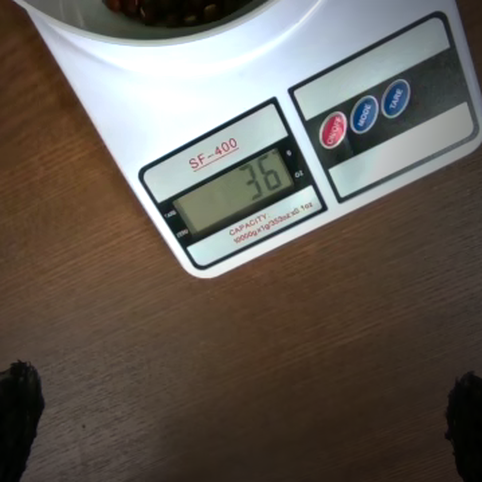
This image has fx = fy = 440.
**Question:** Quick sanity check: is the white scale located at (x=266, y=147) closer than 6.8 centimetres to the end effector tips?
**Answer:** No

